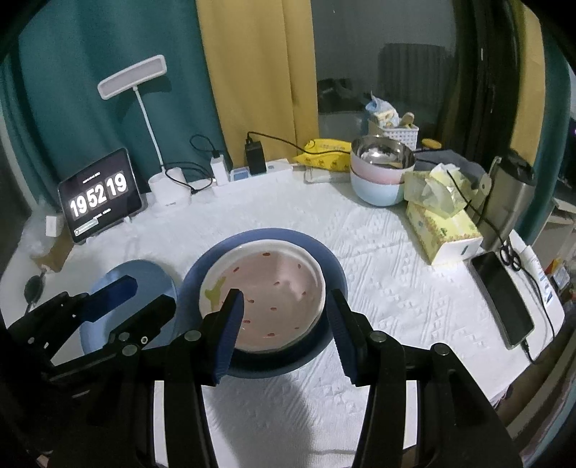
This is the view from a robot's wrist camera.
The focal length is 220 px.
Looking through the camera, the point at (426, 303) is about 24.0 centimeters away.
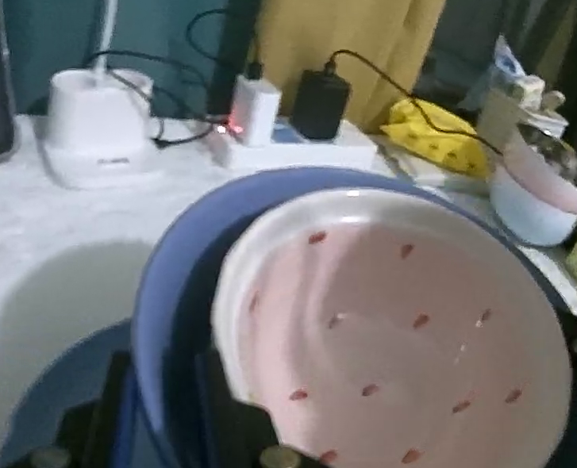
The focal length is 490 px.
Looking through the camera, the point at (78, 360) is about 19.5 centimeters away.
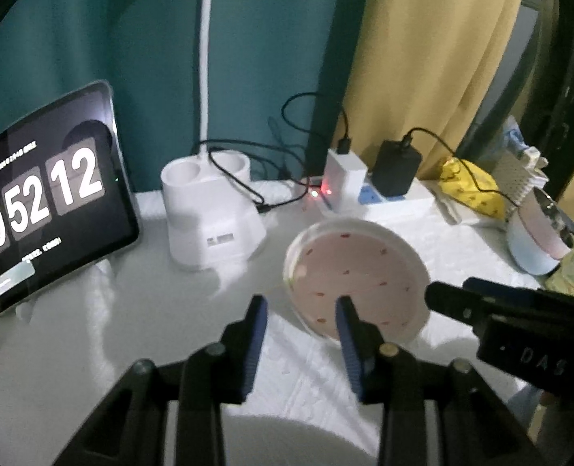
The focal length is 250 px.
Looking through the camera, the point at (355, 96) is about 24.5 centimeters away.
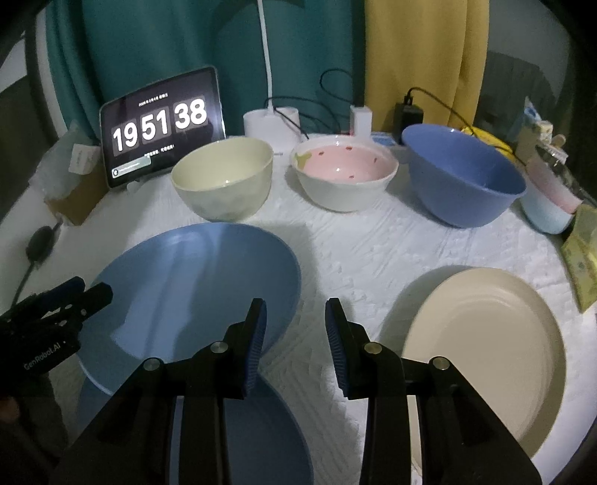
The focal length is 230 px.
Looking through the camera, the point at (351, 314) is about 17.5 centimeters away.
